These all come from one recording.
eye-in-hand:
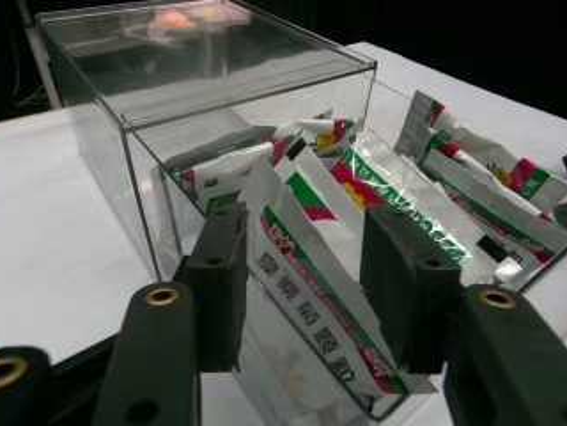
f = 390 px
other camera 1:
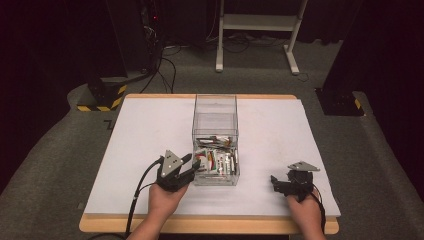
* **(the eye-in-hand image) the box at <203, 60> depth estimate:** 34 cm
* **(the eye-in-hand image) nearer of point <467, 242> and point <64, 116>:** Point <467, 242>
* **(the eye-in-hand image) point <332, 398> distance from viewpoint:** 11 cm
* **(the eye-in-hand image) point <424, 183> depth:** 15 cm
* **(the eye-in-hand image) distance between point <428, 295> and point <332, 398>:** 5 cm
